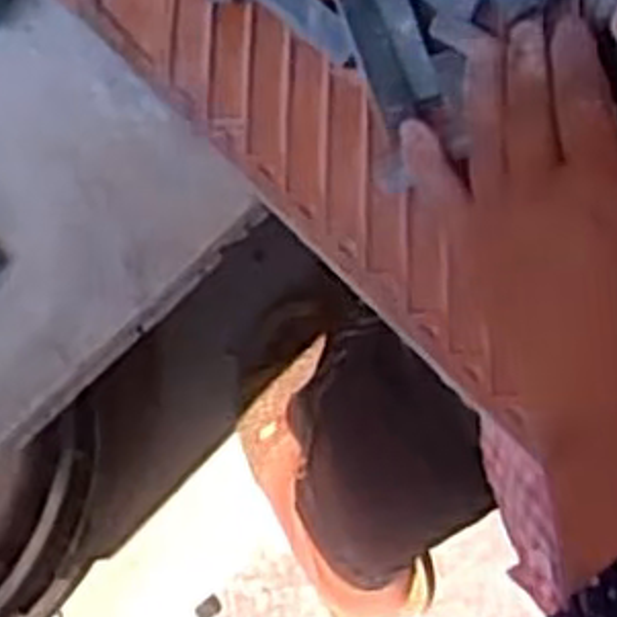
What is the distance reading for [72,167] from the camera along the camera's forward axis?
49.9cm

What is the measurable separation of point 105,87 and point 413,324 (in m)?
0.150

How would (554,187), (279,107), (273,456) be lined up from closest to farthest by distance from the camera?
(554,187)
(279,107)
(273,456)

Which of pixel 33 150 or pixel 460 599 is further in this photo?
pixel 460 599

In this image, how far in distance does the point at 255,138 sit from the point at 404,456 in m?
0.211

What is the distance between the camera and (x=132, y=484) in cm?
94.0

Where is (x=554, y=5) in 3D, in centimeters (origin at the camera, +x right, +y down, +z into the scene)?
(9.2, -11.3, 49.1)

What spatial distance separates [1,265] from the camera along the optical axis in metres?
0.487

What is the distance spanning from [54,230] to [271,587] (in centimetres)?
49.5

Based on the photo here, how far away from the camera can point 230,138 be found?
492 millimetres

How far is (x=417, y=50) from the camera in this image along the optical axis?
0.485 m

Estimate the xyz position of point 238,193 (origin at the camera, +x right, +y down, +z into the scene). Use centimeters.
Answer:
(-2.5, -4.2, 48.8)

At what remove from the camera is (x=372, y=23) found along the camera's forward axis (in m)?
0.487

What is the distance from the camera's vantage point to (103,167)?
0.498 meters

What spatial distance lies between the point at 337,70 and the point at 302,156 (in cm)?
3.6

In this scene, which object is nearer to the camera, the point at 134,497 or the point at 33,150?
the point at 33,150

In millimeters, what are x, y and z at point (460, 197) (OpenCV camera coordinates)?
(51, -38, 452)

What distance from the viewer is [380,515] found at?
2.320 ft

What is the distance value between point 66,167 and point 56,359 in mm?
73

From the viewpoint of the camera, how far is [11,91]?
1.673ft

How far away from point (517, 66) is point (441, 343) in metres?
0.100

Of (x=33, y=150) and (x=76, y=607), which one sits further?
(x=76, y=607)

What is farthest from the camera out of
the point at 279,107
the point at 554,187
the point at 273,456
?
the point at 273,456
